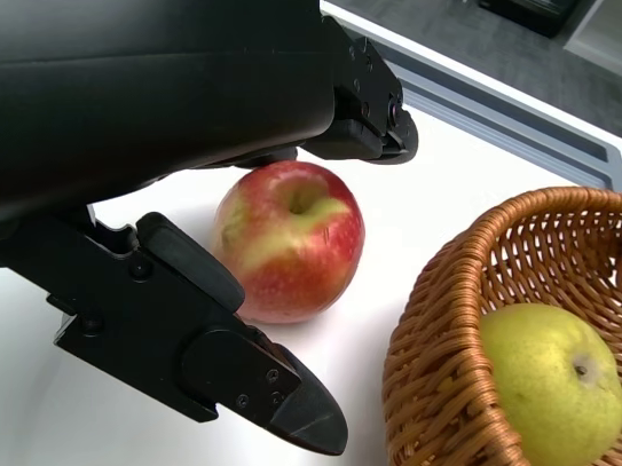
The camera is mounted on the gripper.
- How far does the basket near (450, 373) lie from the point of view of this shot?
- 12.3cm
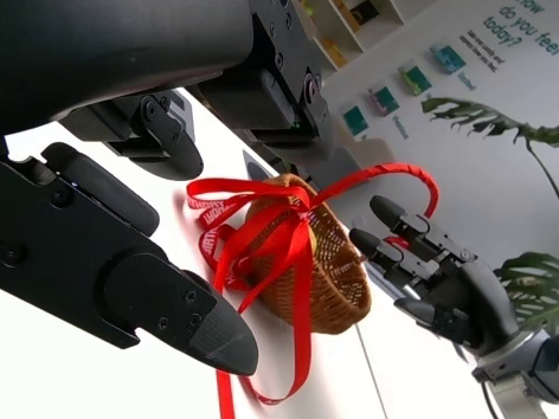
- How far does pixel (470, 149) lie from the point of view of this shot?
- 312.4cm
